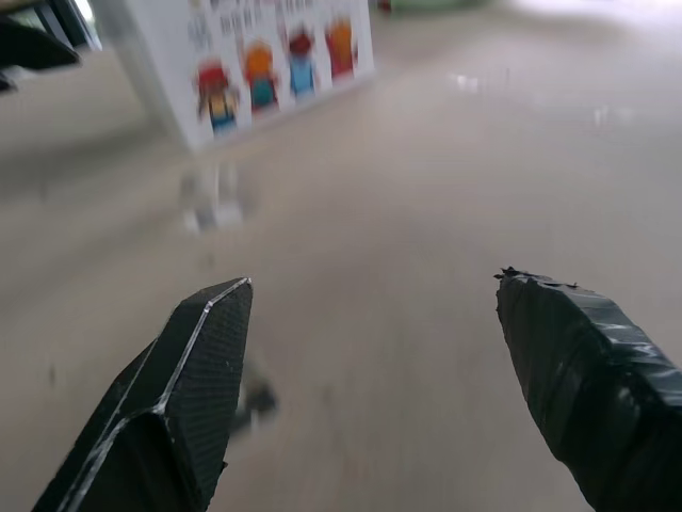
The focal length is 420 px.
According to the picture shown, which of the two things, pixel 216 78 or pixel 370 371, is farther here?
pixel 216 78

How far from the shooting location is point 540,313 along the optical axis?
0.271ft

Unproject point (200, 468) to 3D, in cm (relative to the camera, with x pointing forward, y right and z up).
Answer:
(6.7, -2.1, -3.4)

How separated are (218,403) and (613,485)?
6.5cm

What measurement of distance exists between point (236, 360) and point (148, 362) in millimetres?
25

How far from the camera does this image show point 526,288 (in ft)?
0.293

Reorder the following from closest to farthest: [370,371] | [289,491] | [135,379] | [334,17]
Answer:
[135,379]
[289,491]
[370,371]
[334,17]

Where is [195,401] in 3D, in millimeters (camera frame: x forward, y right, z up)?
(67, -22, -24)

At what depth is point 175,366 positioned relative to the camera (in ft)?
0.212

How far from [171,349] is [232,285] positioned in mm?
27

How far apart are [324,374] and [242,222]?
10.7 cm

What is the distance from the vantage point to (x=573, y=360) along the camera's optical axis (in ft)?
0.232

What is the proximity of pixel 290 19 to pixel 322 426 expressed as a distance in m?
0.264

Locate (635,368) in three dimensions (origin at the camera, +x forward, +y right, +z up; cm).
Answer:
(6.1, 4.4, -1.7)

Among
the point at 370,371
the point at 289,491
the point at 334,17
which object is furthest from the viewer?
the point at 334,17

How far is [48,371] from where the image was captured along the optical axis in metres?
0.164

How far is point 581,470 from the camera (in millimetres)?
69

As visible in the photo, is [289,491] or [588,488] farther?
[289,491]

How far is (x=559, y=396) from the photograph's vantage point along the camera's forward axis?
0.074m

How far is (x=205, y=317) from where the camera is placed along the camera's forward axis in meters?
0.075

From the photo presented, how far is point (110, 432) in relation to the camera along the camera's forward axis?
57 mm

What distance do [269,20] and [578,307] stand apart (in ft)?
0.905
